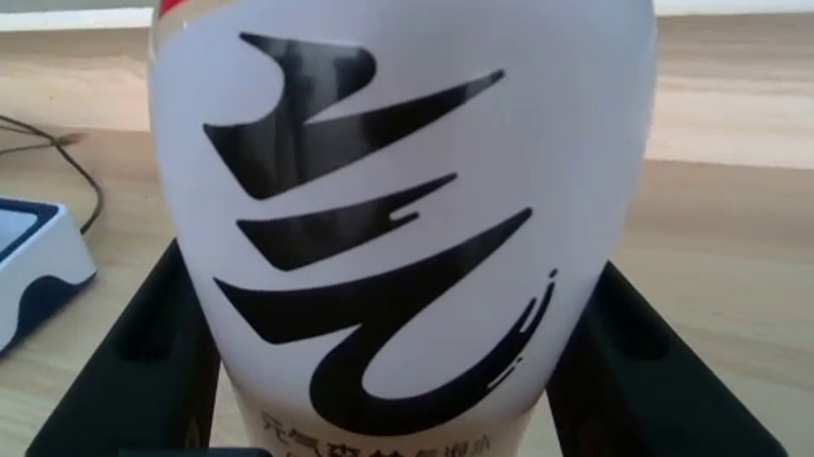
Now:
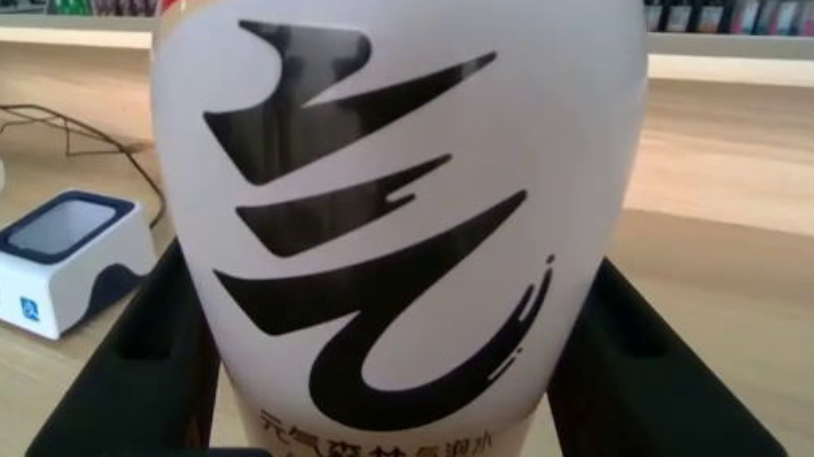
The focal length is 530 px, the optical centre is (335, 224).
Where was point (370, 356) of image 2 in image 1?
moved
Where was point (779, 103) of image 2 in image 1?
[731, 36]
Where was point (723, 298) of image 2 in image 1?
[686, 245]
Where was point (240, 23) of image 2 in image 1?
moved
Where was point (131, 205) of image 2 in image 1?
[54, 209]
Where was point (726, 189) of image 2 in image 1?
[682, 129]
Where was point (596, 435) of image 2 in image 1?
on the gripper
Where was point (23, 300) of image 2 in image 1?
out of view
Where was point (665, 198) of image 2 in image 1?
hidden
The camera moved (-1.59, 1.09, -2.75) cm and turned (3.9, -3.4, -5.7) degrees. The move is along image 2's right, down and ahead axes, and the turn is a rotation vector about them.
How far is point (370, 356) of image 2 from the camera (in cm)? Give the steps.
Same point in image 1: it moved, so can't triangulate
Depth by eye ≈ 7.3 cm
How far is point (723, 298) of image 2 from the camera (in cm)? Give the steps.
Same point in image 1: (686, 245)
Lens distortion: small
With the camera's turn undone = (686, 245) rotated by (-3.9, 3.4, 5.7) degrees = (730, 321)
Parallax in y = 321 − 298 = 23 px
Pixels from centre = 321 − 224 = 97 px
Depth = (focal length × move down − pixels from centre × move ahead) / parallax = (530 × 1.09 − 97 × (-2.75)) / 23 = (577.7 − (-266.75)) / 23 = 844.45 / 23 = 36.7 cm
